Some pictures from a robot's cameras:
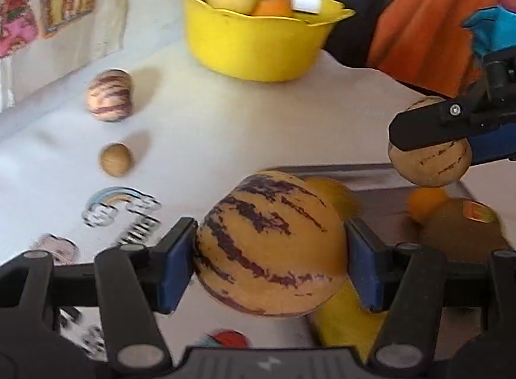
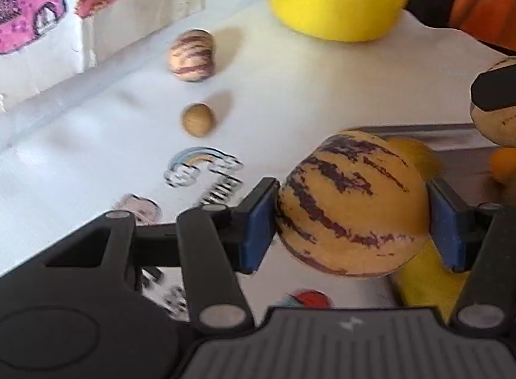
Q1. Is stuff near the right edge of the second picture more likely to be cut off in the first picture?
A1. no

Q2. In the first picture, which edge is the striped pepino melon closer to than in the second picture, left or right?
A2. left

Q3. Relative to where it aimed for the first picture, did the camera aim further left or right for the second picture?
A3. left

